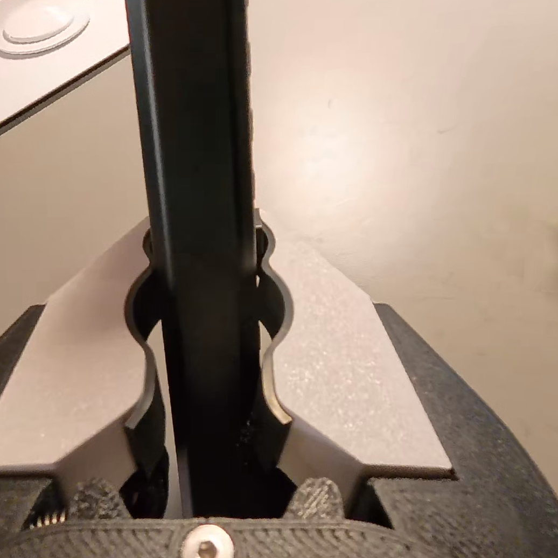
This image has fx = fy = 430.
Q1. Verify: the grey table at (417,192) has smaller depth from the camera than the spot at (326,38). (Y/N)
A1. Y.

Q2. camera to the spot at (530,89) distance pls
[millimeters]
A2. That's 276 mm.

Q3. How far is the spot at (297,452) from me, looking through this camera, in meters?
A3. Roughly 0.072 m from the viewpoint.

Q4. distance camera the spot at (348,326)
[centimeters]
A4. Around 9.2 cm.

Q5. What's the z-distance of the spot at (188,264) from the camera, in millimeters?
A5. 90 mm, roughly.

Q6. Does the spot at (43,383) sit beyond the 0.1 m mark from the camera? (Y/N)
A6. N.

